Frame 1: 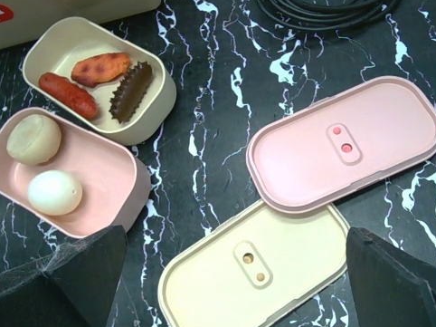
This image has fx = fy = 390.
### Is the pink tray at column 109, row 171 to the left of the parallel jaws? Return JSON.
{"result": true}

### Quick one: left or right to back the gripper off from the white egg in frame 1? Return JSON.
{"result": "right"}

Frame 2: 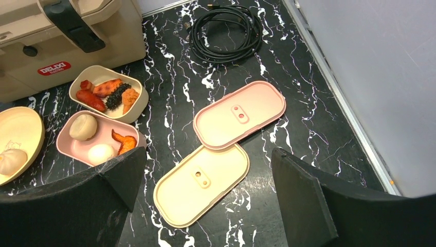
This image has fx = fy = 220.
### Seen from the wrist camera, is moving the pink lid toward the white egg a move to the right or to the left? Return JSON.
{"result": "left"}

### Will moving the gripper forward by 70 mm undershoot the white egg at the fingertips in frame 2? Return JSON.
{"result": true}

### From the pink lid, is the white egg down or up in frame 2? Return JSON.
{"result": "down"}

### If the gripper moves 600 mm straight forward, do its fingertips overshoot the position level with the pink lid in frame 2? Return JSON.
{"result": true}

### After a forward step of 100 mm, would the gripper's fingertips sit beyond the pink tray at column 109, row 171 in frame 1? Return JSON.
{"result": false}

